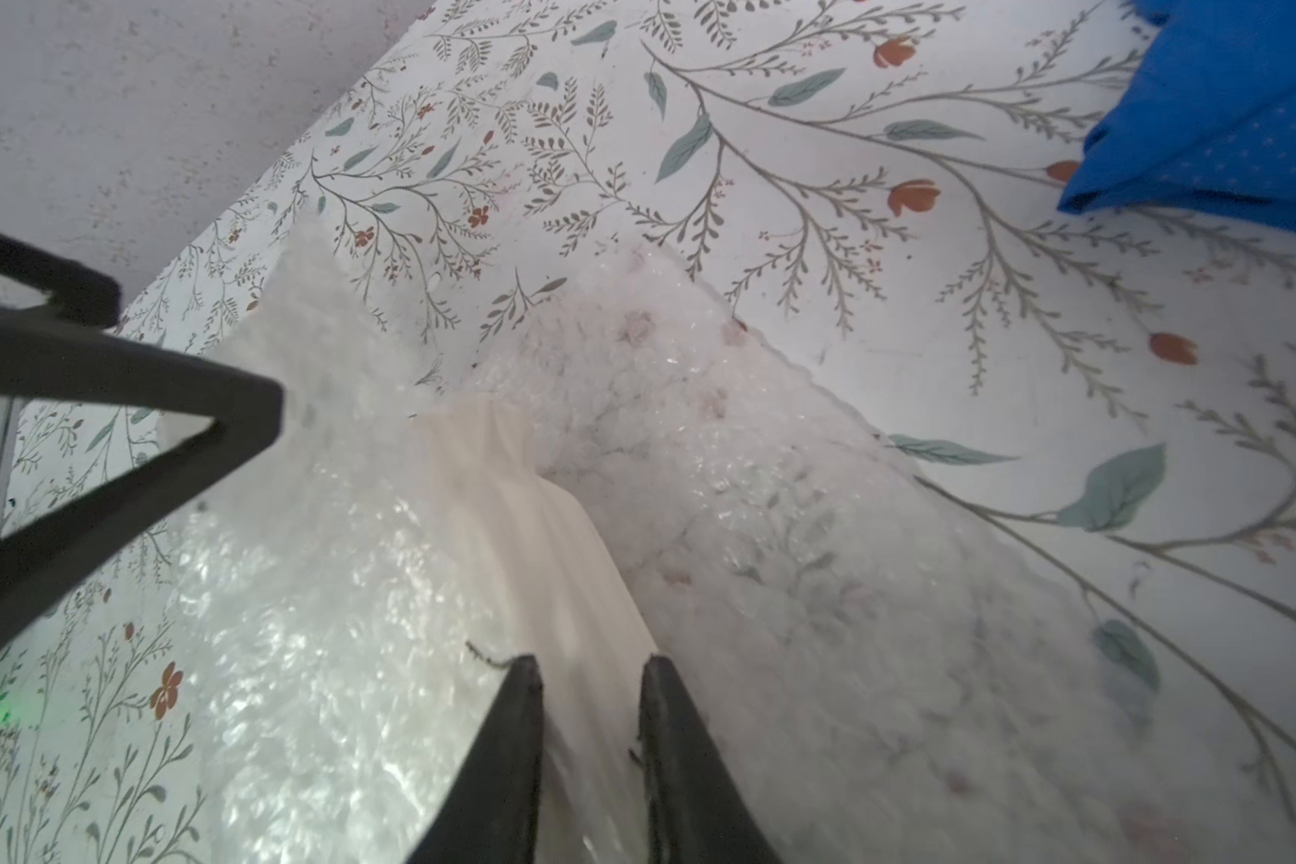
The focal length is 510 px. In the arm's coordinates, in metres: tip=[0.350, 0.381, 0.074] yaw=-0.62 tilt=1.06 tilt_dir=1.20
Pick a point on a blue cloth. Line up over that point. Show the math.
Blue cloth: at (1192, 126)
Where the gripper would land: (679, 705)
Error right in the picture ≈ 0.149 m
Error up in the picture ≈ 0.116 m
Picture right, in the arm's axes = (cos(yaw), sin(yaw)) = (cos(-0.62), sin(-0.62)) = (0.814, -0.581)
Picture up, in the arm's axes = (-sin(yaw), cos(yaw)) = (0.581, 0.814)
Move = error right × picture right + error up × picture up = 0.149 × (0.814, -0.581) + 0.116 × (0.581, 0.814) = (0.189, 0.008) m
Goal = tip + move = (0.350, 0.381) + (0.189, 0.008) = (0.539, 0.389) m
Distance to move = √(0.189² + 0.008²) = 0.189 m
Already lined up (within 0.02 m)? 0.189 ≥ 0.02, so no
